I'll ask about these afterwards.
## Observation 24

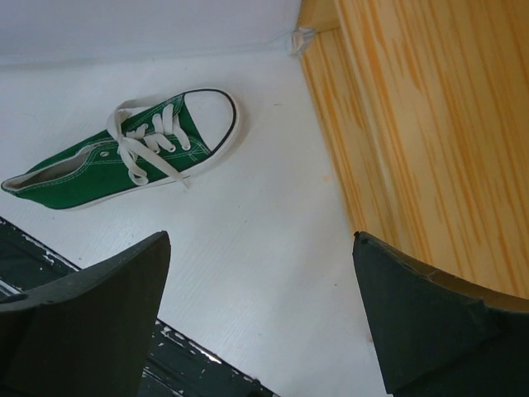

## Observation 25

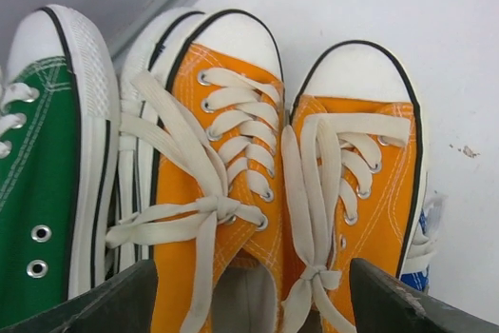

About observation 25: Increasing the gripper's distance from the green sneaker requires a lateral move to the right.
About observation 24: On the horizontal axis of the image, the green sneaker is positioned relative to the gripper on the left.
